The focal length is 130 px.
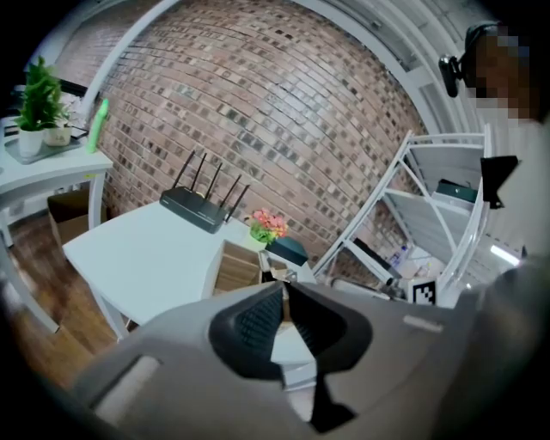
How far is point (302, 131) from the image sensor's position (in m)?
0.587

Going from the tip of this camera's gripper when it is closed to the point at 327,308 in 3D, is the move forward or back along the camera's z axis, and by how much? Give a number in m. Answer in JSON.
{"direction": "back", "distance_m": 0.047}

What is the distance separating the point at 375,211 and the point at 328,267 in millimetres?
527

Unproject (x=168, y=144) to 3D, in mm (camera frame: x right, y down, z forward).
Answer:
(-578, -396, 510)

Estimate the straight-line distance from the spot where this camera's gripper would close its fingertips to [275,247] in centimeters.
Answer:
50.5

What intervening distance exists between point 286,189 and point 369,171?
55.8 centimetres

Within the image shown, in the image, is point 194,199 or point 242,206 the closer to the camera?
point 194,199

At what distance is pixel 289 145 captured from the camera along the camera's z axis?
1.989 feet

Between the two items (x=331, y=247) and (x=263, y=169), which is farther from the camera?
(x=331, y=247)

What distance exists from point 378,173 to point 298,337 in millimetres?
973

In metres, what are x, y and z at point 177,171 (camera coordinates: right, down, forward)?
(-0.529, -0.255, 0.567)

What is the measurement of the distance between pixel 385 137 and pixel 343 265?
0.963 meters

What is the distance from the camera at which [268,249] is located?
609mm

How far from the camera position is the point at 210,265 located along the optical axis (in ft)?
0.962

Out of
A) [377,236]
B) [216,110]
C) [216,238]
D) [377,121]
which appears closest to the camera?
[216,238]

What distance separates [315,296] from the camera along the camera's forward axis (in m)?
0.078

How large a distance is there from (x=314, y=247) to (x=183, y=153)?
3.075 feet

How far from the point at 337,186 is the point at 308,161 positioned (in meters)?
0.225

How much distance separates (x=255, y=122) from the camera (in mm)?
548

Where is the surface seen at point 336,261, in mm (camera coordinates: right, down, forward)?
(439, 314, 889)

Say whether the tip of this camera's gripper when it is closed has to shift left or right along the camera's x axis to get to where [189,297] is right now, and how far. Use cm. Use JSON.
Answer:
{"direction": "left", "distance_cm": 19.0}

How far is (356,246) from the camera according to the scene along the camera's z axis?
0.676 m

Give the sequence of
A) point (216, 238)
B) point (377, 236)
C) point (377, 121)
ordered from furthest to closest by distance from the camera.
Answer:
point (377, 236) > point (377, 121) > point (216, 238)

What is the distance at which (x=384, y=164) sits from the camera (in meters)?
0.686

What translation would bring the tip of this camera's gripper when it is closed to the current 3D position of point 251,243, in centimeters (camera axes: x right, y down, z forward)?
(-10.3, 3.6, 35.6)

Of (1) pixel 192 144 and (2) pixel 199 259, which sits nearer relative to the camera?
(2) pixel 199 259

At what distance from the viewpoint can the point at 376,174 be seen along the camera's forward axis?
70.6cm
